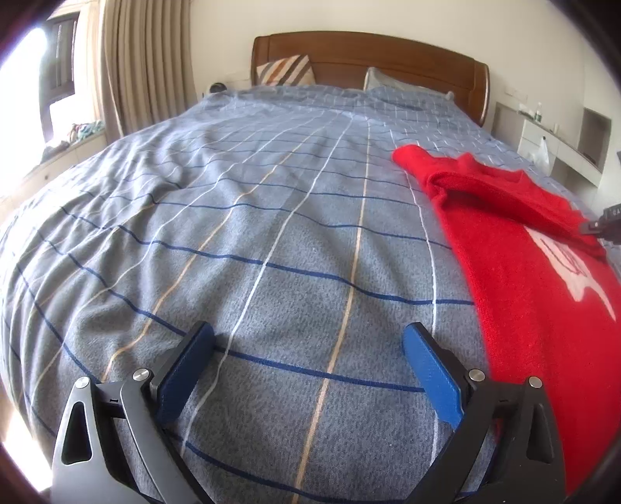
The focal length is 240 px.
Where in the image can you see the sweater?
(524, 271)

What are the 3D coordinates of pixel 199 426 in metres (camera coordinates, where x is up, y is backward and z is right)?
(-0.064, -0.068, -0.041)

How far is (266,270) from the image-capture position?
0.127 m

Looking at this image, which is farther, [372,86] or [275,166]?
[372,86]

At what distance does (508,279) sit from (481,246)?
0.110 feet

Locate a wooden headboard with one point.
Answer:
(369, 50)

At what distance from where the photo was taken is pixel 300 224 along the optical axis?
0.158 meters

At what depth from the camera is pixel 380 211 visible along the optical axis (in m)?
0.180

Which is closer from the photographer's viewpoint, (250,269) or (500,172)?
(250,269)

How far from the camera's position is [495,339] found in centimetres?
8.3

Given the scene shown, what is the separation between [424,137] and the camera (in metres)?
0.463

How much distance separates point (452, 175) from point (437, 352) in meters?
0.176

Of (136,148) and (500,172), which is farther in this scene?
(136,148)

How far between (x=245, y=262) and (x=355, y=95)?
4.313 feet

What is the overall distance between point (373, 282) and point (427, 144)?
0.421m

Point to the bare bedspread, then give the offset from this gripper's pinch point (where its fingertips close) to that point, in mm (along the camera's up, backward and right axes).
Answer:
[272,233], offset (50, -20, -22)

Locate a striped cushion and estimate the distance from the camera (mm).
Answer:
(287,70), 1297 mm

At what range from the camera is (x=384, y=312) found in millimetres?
107

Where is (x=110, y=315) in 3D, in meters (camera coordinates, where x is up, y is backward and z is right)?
(-0.033, -0.098, -0.110)

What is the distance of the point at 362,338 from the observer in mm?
98

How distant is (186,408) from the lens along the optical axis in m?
0.072
